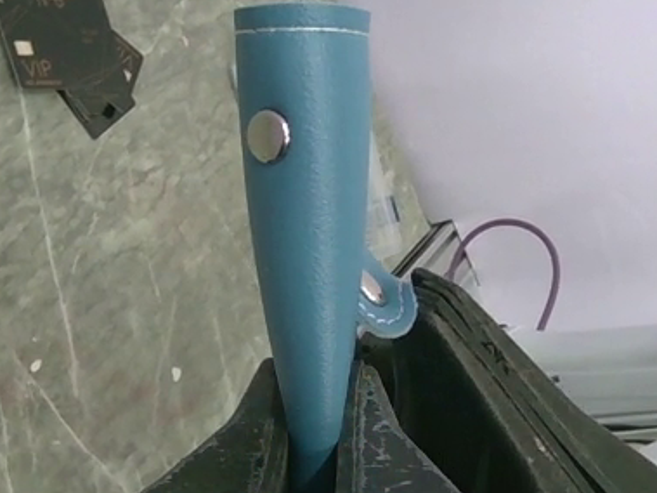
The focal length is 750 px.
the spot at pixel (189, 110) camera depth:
594 mm.
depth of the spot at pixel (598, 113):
782 mm.
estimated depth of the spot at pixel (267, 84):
93 mm.
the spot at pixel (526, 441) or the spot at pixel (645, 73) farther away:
The spot at pixel (645, 73).
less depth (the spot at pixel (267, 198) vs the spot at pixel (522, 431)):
The spot at pixel (267, 198).
